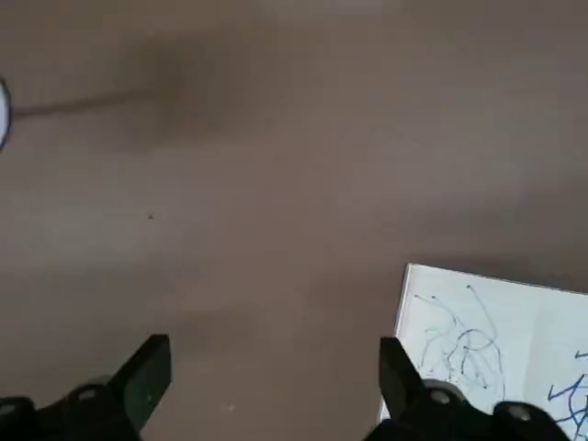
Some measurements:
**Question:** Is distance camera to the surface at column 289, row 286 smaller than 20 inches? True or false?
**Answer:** True

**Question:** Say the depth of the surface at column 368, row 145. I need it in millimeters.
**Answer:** 382 millimeters

